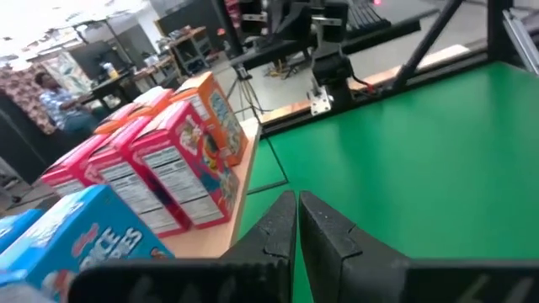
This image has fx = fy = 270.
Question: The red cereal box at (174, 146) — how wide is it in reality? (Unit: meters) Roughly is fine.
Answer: ~0.07 meters

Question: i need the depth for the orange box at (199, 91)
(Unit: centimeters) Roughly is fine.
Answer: ~34 centimeters

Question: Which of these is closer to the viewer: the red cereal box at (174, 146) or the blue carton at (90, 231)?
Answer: The blue carton

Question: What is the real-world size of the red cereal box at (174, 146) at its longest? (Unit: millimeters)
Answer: ~125 millimeters

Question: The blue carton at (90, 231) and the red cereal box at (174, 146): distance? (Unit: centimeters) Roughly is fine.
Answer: ~10 centimeters

